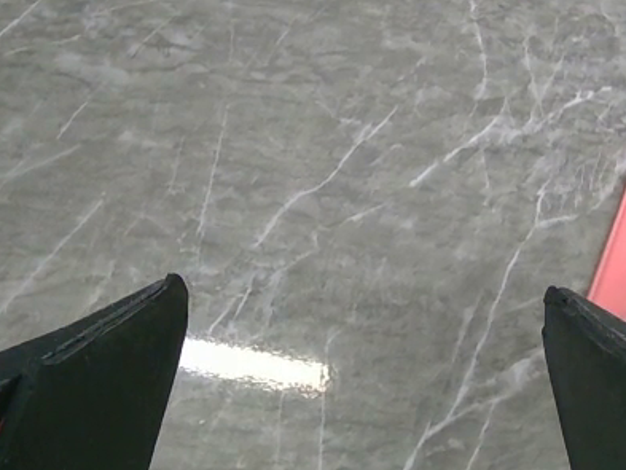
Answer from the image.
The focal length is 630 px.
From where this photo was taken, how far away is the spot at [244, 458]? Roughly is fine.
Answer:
0.33 metres
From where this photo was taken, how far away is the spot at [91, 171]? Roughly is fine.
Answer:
0.39 metres
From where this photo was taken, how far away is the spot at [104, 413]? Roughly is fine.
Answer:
0.11 metres
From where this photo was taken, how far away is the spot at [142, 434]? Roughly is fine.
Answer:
0.13 metres
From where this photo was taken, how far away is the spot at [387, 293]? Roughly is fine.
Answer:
0.37 metres
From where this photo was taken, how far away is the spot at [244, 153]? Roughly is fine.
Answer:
0.40 metres
